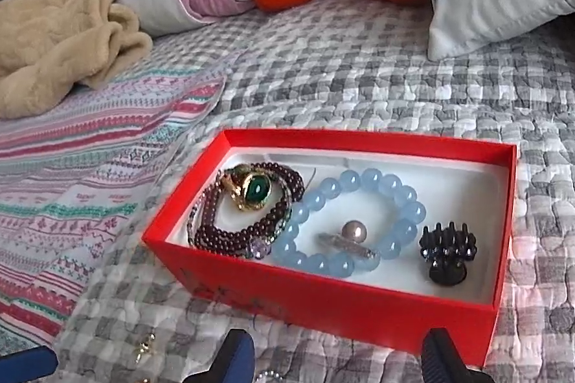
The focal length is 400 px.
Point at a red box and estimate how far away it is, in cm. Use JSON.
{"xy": [336, 306], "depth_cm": 17.0}
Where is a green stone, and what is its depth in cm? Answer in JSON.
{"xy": [256, 187], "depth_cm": 21.5}
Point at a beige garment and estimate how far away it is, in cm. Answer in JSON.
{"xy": [62, 32], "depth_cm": 65.2}
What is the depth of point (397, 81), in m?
0.376
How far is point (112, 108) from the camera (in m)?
0.561
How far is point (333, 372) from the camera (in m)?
0.188
